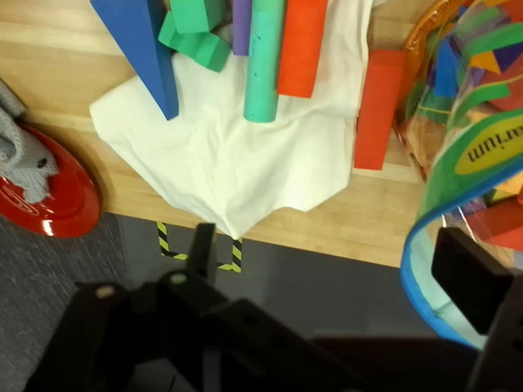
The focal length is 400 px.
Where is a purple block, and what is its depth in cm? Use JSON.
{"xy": [239, 44], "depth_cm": 44.5}
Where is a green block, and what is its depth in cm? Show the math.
Position in the image: (203, 47)
Edges: (162, 26), (226, 59)
Span in pixels = √((226 − 162)² + (59 − 26)²) = 72 px
True span ≈ 8.1 cm
Distance from the camera = focal length × true span / span in pixels = 400 × 8.1 / 72 = 45.0 cm
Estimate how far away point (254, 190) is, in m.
0.560
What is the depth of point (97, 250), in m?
2.575
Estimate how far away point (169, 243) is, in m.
2.369
